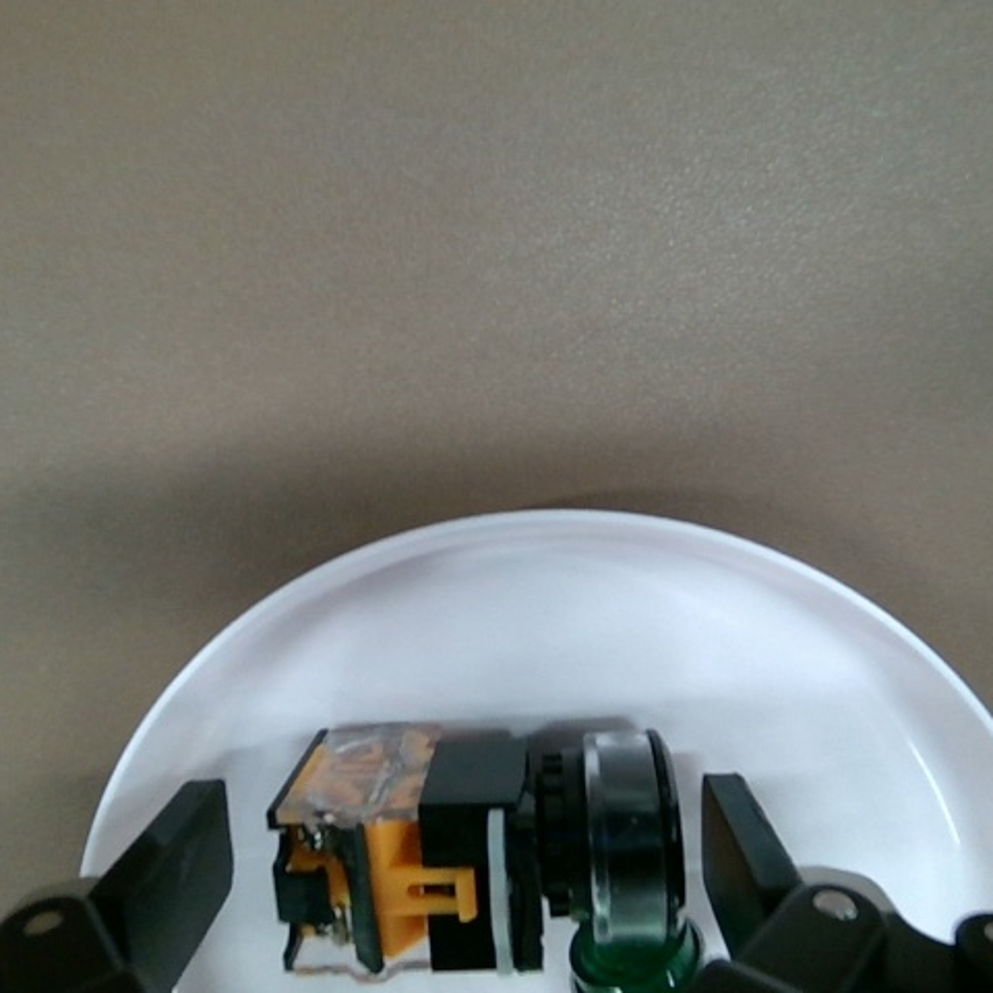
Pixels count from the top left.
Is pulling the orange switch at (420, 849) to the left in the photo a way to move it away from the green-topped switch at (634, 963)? yes
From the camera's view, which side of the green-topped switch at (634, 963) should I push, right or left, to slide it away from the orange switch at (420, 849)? left
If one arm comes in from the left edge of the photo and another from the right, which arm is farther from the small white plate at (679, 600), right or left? left
